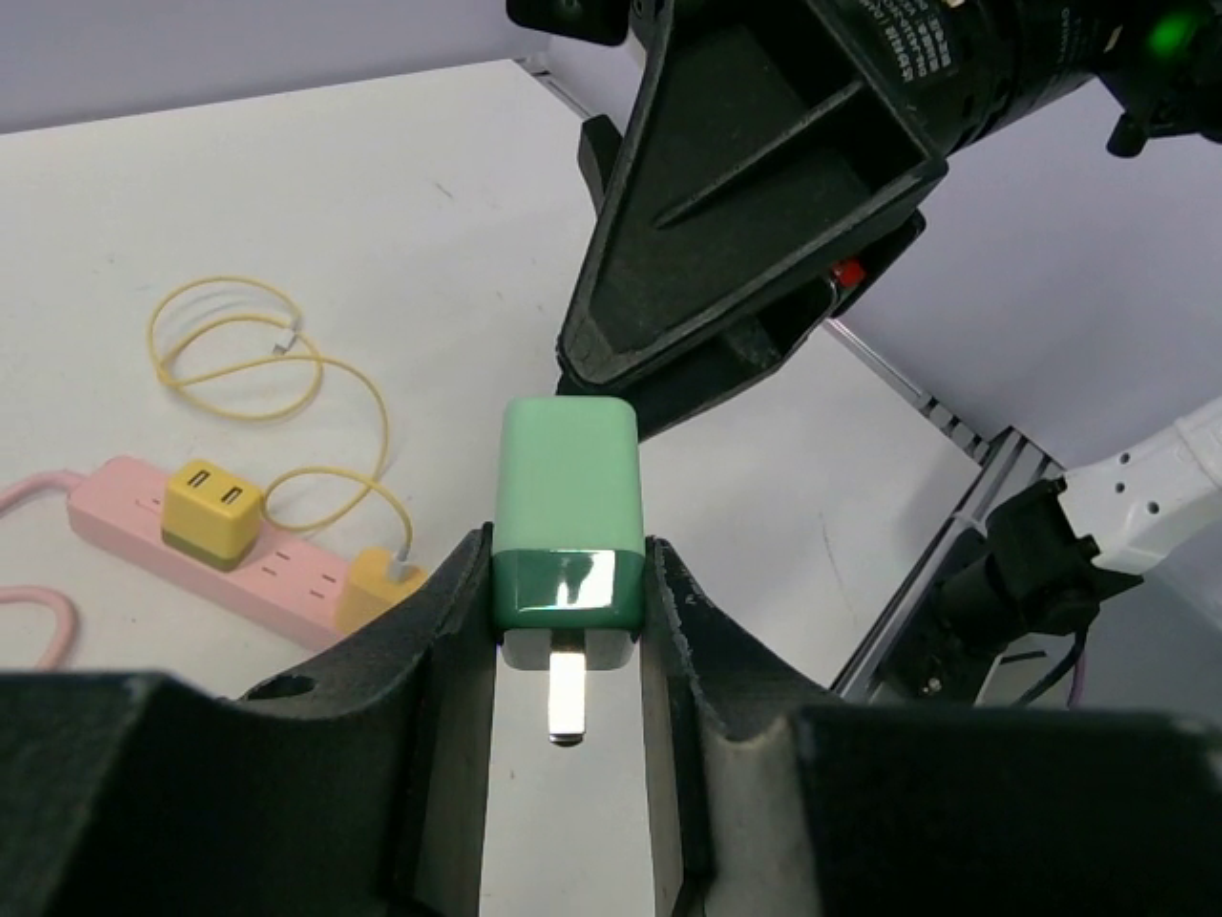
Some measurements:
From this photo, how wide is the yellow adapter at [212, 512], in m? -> Around 0.047 m across.
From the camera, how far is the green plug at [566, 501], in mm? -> Around 130 mm.
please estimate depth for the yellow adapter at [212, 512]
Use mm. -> Close to 360 mm.
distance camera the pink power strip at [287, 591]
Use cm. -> The pink power strip at [287, 591] sits about 39.5 cm away.
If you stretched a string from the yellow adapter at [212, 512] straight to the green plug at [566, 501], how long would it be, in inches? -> It's about 11.6 in.
